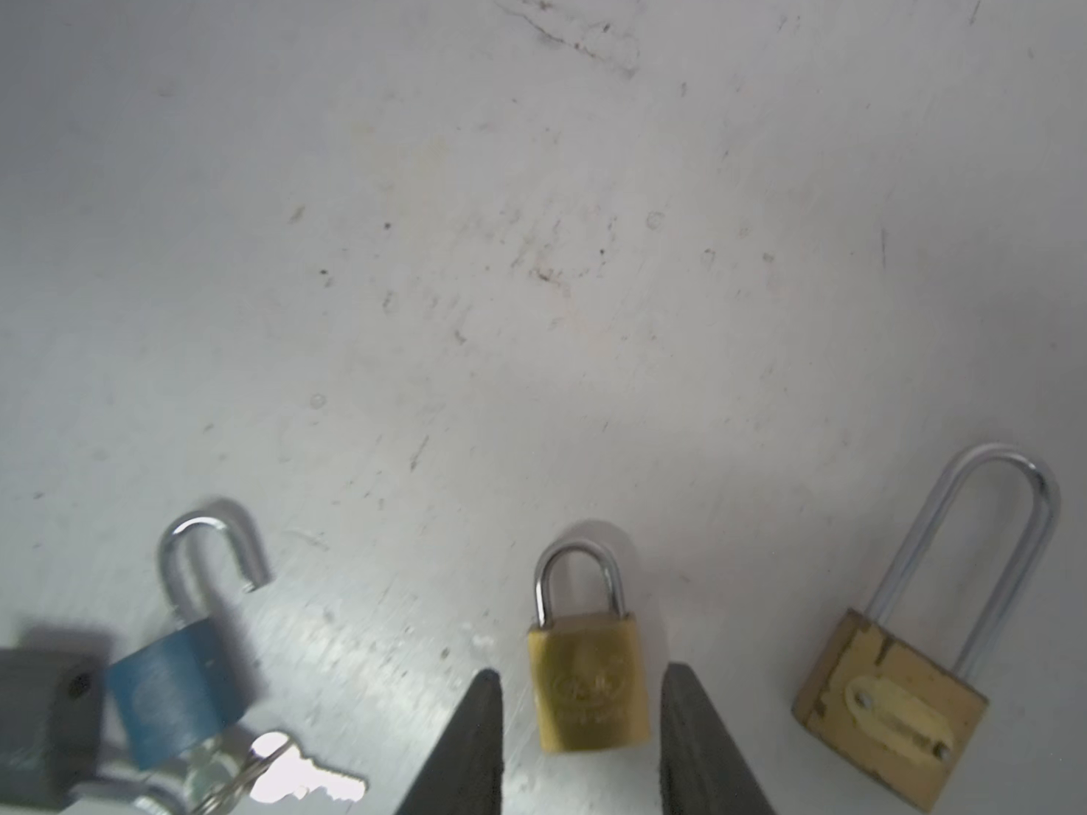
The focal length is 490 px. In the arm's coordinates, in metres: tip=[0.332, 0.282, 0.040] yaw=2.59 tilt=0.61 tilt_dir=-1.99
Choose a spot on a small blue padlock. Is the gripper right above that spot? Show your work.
Small blue padlock: pixel (175, 688)
Spot straight below the gripper: (573, 669)
Gap right in the picture ≈ -0.092 m
Gap up in the picture ≈ -0.004 m
Picture right, in the arm's axes = (cos(yaw), sin(yaw)) = (cos(2.59), sin(2.59)) = (-0.852, 0.524)
Picture up, in the arm's axes = (-sin(yaw), cos(yaw)) = (-0.524, -0.852)
Move = gap right × picture right + gap up × picture up = -0.092 × (-0.852, 0.524) + (-0.004) × (-0.524, -0.852) = (0.080, -0.045) m
Target = tip + move = (0.332, 0.282) + (0.080, -0.045) = (0.412, 0.237) m
Distance to move = √(0.080² + (-0.045)²) = 0.092 m
Lined up (within 0.02 m)? 0.092 ≥ 0.02, so no
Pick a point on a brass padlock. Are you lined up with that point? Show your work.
Brass padlock: pixel (897, 713)
Spot straight below the gripper: (573, 669)
Gap right in the picture ≈ 0.067 m
Gap up in the picture ≈ -0.004 m
Picture right, in the arm's axes = (cos(yaw), sin(yaw)) = (cos(2.59), sin(2.59)) = (-0.852, 0.524)
Picture up, in the arm's axes = (-sin(yaw), cos(yaw)) = (-0.524, -0.852)
Move = gap right × picture right + gap up × picture up = 0.067 × (-0.852, 0.524) + (-0.004) × (-0.524, -0.852) = (-0.055, 0.039) m
Target = tip + move = (0.332, 0.282) + (-0.055, 0.039) = (0.277, 0.321) m
Distance to move = √((-0.055)² + 0.039²) = 0.067 m
Lined up (within 0.02 m)? 0.067 ≥ 0.02, so no
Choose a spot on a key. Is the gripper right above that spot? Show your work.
Key: pixel (293, 777)
Spot straight below the gripper: (573, 669)
Gap right in the picture ≈ -0.070 m
Gap up in the picture ≈ -0.026 m
Picture right, in the arm's axes = (cos(yaw), sin(yaw)) = (cos(2.59), sin(2.59)) = (-0.852, 0.524)
Picture up, in the arm's axes = (-sin(yaw), cos(yaw)) = (-0.524, -0.852)
Move = gap right × picture right + gap up × picture up = -0.070 × (-0.852, 0.524) + (-0.026) × (-0.524, -0.852) = (0.073, -0.015) m
Target = tip + move = (0.332, 0.282) + (0.073, -0.015) = (0.405, 0.267) m
Distance to move = √(0.073² + (-0.015)²) = 0.075 m
Lined up (within 0.02 m)? 0.075 ≥ 0.02, so no
